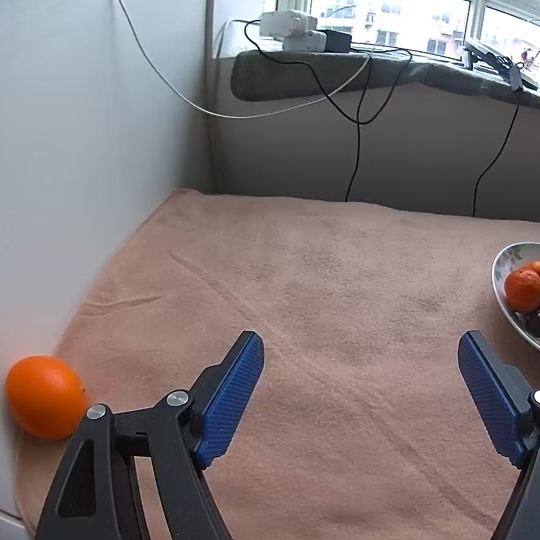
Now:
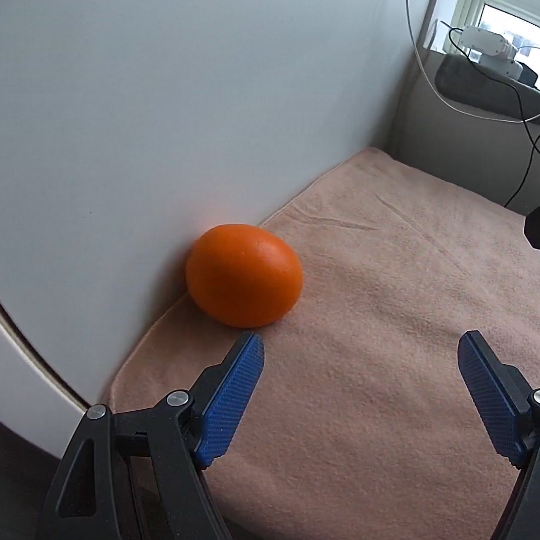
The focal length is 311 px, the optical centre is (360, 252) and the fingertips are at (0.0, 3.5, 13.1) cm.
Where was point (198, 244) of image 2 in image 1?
[10, 385]
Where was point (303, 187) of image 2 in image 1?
[100, 272]
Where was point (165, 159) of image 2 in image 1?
out of view
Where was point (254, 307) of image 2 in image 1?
[61, 425]
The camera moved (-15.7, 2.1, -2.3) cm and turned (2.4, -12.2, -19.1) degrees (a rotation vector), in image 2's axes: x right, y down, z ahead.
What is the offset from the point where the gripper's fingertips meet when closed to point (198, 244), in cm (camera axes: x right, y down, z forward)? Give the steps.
Same point in image 1: (10, 385)
Lens distortion: too large to triangulate
Depth by eye ≈ 16.4 cm
Right of the camera ≈ -9.5 cm
Down from the camera ≈ -0.5 cm
Offset = (right, down, depth) - fingertips = (-9.5, -0.5, 16.4) - (0.0, 3.5, 13.1) = (-9.5, -4.0, 3.3) cm
Between the fingers? no
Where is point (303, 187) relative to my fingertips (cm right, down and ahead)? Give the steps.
Same point in image 1: (100, 272)
Lens distortion: too large to triangulate
Depth by eye ≈ 32.1 cm
Right of the camera ≈ -6.1 cm
Down from the camera ≈ -6.9 cm
Offset = (right, down, depth) - fingertips = (-6.1, -6.9, 32.1) - (0.0, 3.5, 13.1) = (-6.1, -10.4, 19.0) cm
Between the fingers? no
